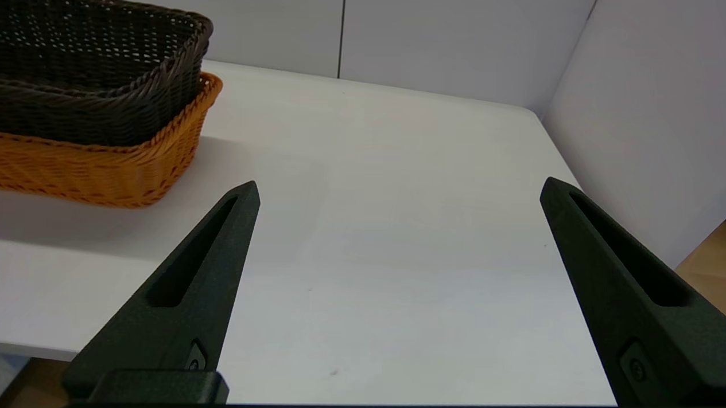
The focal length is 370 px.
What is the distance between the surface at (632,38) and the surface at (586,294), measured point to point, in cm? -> 52.0 cm.
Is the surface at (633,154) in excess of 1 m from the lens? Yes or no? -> No.
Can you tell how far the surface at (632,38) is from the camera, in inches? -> 18.4 in.
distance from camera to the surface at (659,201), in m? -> 0.387 m.
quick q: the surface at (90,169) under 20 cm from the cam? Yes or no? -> No.
